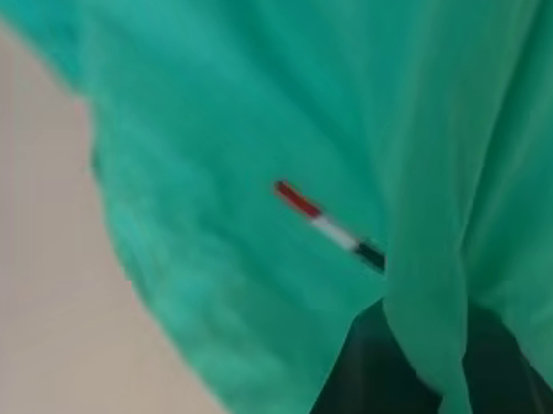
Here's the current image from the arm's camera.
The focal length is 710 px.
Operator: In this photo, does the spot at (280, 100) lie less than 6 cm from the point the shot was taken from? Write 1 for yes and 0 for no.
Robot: 0
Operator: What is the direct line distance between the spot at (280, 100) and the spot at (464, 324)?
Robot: 6.6 cm.
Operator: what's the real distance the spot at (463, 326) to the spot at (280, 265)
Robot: 5.5 cm.
